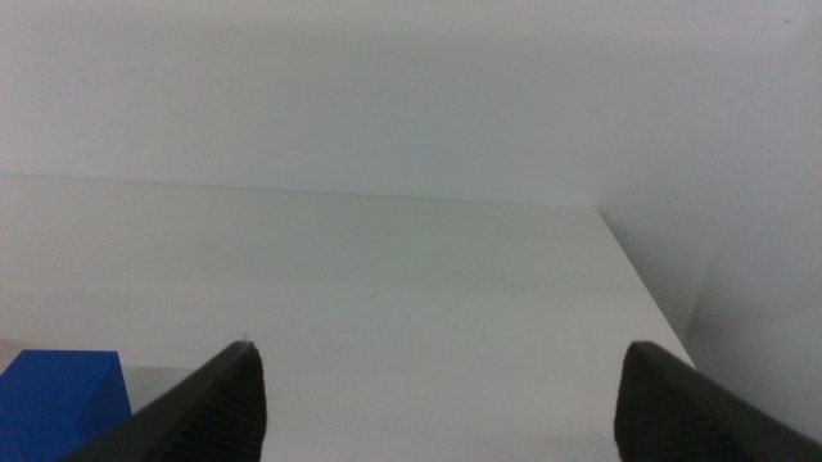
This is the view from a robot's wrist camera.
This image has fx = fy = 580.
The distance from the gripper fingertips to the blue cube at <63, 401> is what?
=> 23.6 centimeters
